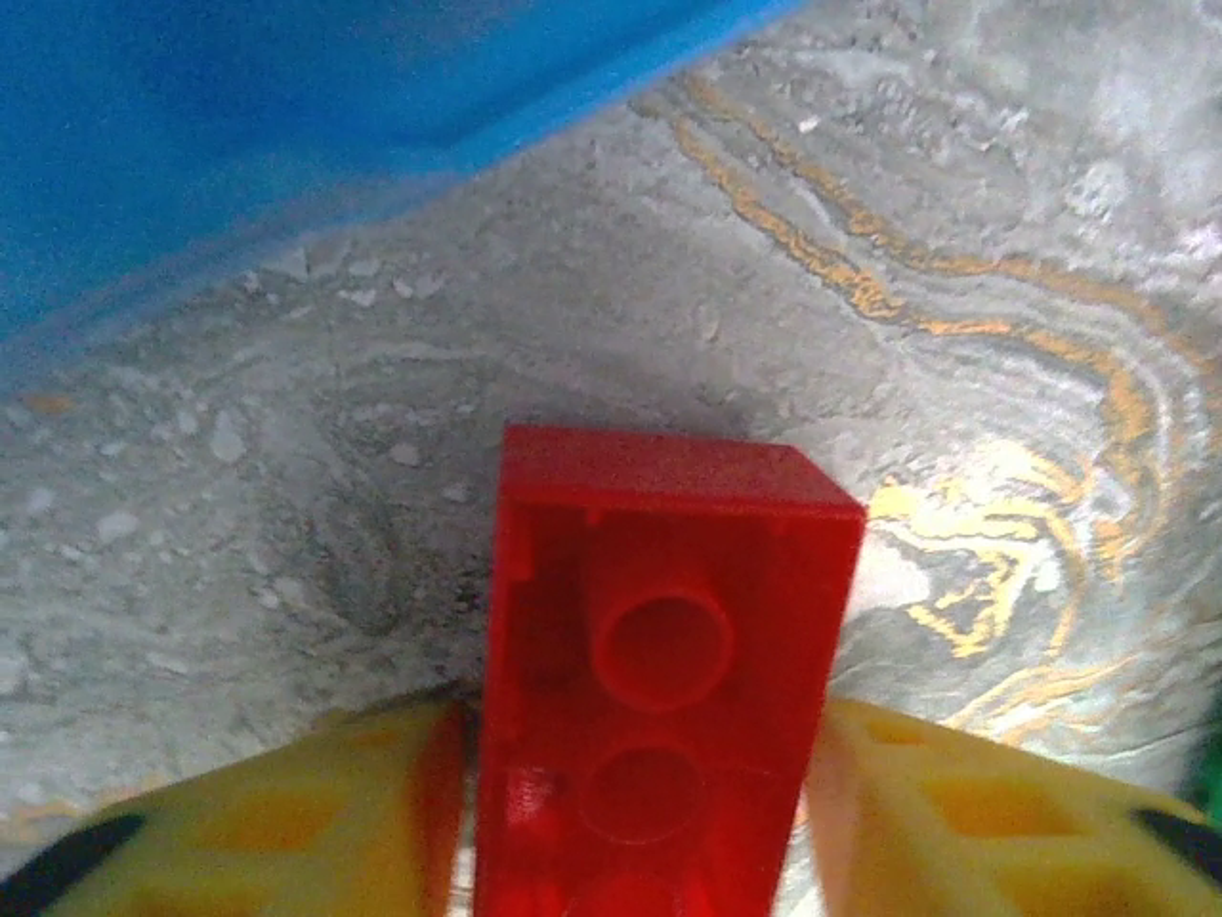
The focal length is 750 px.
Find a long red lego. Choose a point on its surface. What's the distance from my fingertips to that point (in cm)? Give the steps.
Where the fingertips would meet: pixel (630, 741), depth ≈ 9.3 cm
Long red lego: pixel (673, 577), depth ≈ 6.7 cm
Forward = object depth − fingertip depth = 6.7 − 9.3 = -2.6 cm
Right of the fingertips ≈ 0.3 cm
Down from the fingertips ≈ -2.5 cm
Total distance = √(forward² + right² + down²) = √((-2.6)² + 0.3² + (-2.5)²) = 3.6 cm
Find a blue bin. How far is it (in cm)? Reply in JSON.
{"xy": [184, 134], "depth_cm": 6.9}
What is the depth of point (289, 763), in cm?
7.3
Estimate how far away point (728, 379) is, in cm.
8.3
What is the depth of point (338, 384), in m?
0.078
